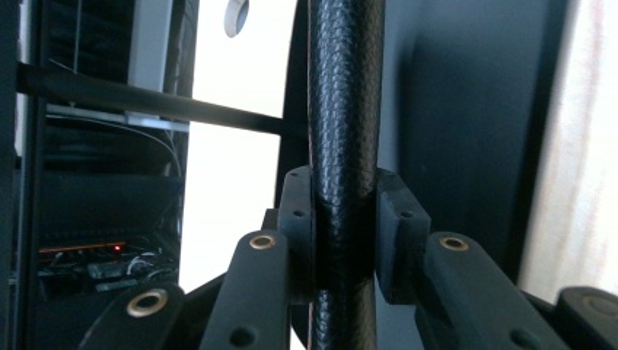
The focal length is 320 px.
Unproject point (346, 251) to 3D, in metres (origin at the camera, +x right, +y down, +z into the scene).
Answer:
(0.010, 0.021, 0.089)

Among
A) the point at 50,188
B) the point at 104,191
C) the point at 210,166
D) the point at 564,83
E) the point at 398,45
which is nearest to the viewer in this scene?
the point at 564,83

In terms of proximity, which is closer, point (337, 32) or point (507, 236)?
point (337, 32)

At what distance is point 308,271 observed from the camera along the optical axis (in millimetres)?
78

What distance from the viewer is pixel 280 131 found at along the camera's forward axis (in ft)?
0.696

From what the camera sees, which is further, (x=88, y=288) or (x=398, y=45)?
(x=88, y=288)

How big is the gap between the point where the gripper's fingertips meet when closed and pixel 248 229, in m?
0.214

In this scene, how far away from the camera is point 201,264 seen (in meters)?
0.377

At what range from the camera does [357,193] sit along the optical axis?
8.9 cm

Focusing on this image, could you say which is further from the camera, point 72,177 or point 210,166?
point 72,177

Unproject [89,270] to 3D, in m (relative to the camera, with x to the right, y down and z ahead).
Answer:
(-1.112, 0.482, 1.588)

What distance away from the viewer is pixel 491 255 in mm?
162

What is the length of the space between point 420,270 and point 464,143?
12.0cm

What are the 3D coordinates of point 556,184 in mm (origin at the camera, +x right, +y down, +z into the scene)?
(113, 4, 144)

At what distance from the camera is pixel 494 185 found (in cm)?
16.1

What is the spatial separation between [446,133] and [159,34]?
5.209 ft

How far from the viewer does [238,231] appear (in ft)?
1.063

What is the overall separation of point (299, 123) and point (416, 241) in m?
0.160

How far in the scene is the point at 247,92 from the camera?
316mm

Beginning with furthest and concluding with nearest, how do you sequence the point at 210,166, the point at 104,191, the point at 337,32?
the point at 104,191, the point at 210,166, the point at 337,32

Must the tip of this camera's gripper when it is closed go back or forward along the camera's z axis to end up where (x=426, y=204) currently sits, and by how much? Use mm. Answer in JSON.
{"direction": "forward", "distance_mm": 73}

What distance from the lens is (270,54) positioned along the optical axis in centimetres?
29.1

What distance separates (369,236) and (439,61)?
13.5 centimetres

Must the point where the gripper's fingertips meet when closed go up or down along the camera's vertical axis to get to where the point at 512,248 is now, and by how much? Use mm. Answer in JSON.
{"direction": "down", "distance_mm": 29}

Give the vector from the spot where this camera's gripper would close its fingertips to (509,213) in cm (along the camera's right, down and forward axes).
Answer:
(9.0, 1.2, 4.3)

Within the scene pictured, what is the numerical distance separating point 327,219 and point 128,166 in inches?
71.64
